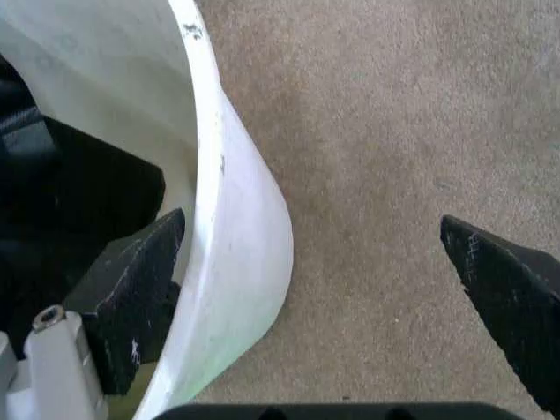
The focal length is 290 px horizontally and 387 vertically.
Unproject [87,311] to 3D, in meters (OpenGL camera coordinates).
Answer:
(-0.045, -0.018, -0.066)

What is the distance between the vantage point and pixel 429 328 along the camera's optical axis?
1.030ft

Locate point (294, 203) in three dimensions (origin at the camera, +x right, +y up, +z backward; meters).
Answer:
(0.019, 0.007, -0.382)

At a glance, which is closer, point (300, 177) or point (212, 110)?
point (212, 110)

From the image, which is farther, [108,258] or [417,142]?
[417,142]

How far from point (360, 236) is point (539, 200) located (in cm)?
18.7

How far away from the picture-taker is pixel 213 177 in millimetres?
105

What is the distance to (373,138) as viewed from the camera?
0.36 m

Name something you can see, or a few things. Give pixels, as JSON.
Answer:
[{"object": "bin wall", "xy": [236, 228]}]

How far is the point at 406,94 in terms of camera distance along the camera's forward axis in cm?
36.2

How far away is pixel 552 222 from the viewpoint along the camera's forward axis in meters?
0.30

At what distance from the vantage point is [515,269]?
0.08 m

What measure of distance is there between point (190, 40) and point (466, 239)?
0.12 m

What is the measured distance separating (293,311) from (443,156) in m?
0.23

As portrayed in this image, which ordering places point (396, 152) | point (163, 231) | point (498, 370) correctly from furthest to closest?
point (396, 152), point (498, 370), point (163, 231)

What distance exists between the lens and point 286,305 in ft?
1.20

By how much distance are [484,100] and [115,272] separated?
39.9 cm

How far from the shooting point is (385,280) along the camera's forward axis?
33.5cm
